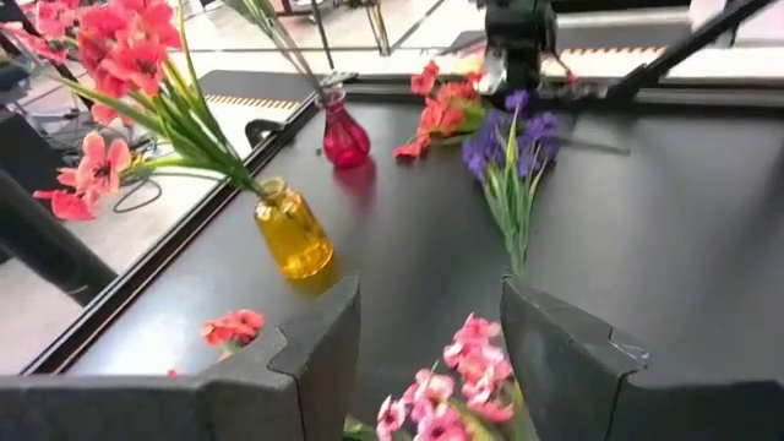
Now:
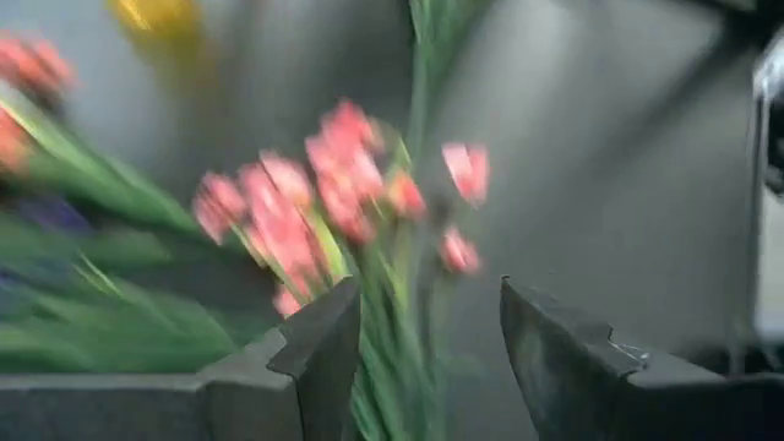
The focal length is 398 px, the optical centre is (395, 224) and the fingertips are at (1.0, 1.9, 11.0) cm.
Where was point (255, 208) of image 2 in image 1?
[419, 419]
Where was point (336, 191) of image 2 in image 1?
[475, 385]
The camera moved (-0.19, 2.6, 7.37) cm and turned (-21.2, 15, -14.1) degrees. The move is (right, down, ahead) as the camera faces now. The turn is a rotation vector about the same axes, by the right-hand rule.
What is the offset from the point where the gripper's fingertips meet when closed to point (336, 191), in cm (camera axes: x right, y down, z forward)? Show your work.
Match in image 1: (475, 385)
Lens distortion: small
With the camera's turn undone = (475, 385) rotated by (21.2, -15, 14.1) degrees = (347, 231)
Shift in y = 231 - 191 = 40 px
Pixels from centre = 231 - 224 = 7 px
Depth = (focal length × move down - pixels from centre × move ahead) / shift = (398 × 2.6 - 7 × 7.37) / 40 = (1034.8 - 51.59) / 40 = 983.21 / 40 = 24.6 cm
Right of the camera = (x - centre x) × depth / focal length = (336 - 395) × 24.6 / 398 = -3.6 cm
Down from the camera = (y - centre y) × depth / focal length = (191 - 224) × 24.6 / 398 = -2.0 cm
Offset = (right, down, depth) - fingertips = (-3.6, -2.0, 24.6) - (1.0, 1.9, 11.0) = (-4.6, -3.9, 13.6) cm
Between the fingers? no
